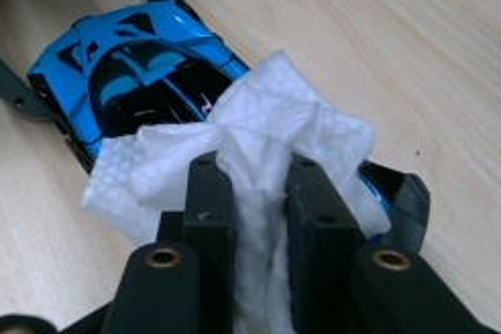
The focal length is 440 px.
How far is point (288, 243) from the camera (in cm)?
8.3
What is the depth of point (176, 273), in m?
0.064
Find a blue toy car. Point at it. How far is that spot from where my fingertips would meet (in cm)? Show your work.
Where the fingertips would meet: at (242, 180), depth ≈ 11.2 cm
Blue toy car: at (137, 70), depth ≈ 15.9 cm
Ahead = object depth - fingertip depth = 15.9 - 11.2 = 4.7 cm
Right of the fingertips ≈ -3.4 cm
Down from the fingertips ≈ -3.7 cm
Straight-line distance = √(ahead² + right² + down²) = √(4.7² + (-3.4)² + (-3.7)²) = 6.9 cm
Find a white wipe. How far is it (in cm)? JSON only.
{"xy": [271, 119], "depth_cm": 10.2}
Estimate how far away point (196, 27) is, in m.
0.169
